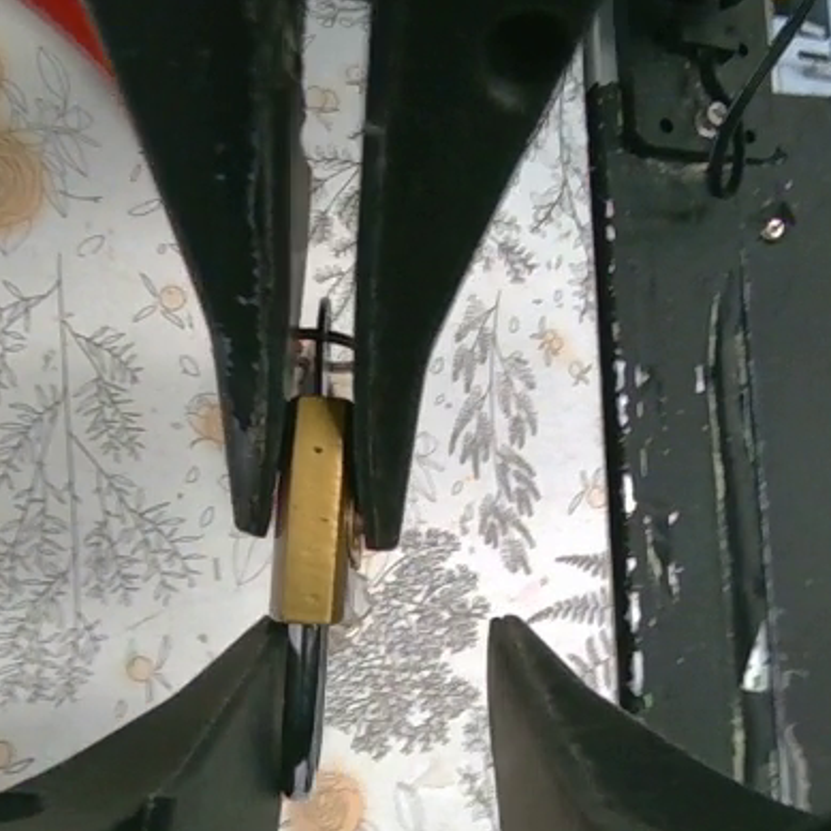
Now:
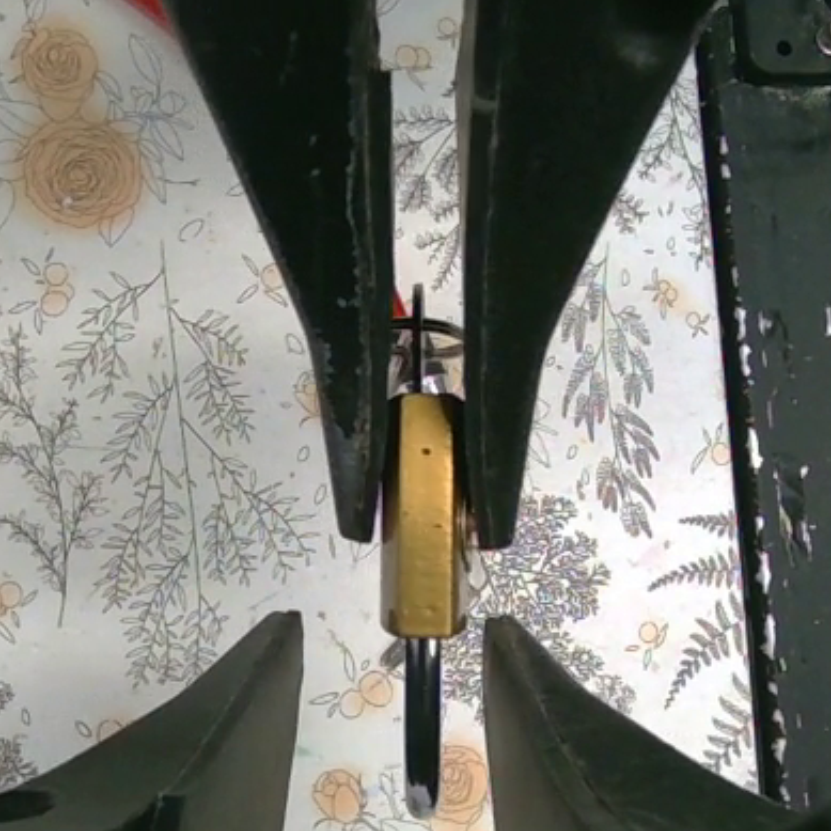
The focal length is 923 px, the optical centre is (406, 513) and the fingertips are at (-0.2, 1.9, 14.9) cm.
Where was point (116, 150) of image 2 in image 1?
[17, 160]
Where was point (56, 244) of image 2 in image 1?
out of view
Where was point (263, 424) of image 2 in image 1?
[153, 443]
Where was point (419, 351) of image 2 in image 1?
[321, 362]
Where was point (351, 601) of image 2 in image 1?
[233, 624]
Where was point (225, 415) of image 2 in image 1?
[114, 432]
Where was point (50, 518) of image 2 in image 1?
out of view
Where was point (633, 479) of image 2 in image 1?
[514, 517]
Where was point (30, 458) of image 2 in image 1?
out of view
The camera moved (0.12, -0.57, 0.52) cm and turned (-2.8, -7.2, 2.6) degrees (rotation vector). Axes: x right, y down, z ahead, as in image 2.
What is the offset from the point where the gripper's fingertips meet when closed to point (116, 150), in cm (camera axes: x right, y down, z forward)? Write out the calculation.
In image 1: (17, 160)
Lens distortion: small
Without the rotation = (17, 160) rotated by (2.8, 7.2, -2.6) degrees = (125, 140)
Parallax in y = 140 − 150 = -10 px
Pixels from centre = 140 − 513 = -373 px
Depth = (focal length × move down − pixels from centre × move ahead) ÷ parallax = (923 × (-0.57) − (-373) × 0.52) ÷ (-10) = (-526.11 − (-193.96)) ÷ (-10) = -332.15 ÷ (-10) = 33.2 cm
Right of the camera ≈ -10.5 cm
Down from the camera ≈ -13.2 cm
From the fingertips = (right, down, depth) − fingertips = (-10.5, -13.2, 33.2) − (-0.2, 1.9, 14.9) = (-10.3, -15.1, 18.3) cm
Between the fingers? no
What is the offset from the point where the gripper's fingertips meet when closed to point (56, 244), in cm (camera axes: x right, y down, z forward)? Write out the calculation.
In image 1: out of view, so can't triangulate
Depth ≈ 32.2 cm
Right of the camera = (x − centre x) × depth ÷ focal length = (56 − 406) × 32.2 ÷ 923 = -12.2 cm
Down from the camera = (y − centre y) × depth ÷ focal length = (244 − 513) × 32.2 ÷ 923 = -9.4 cm
From the fingertips = (right, down, depth) − fingertips = (-12.2, -9.4, 32.2) − (-0.2, 1.9, 14.9) = (-12.0, -11.3, 17.3) cm
Between the fingers? no
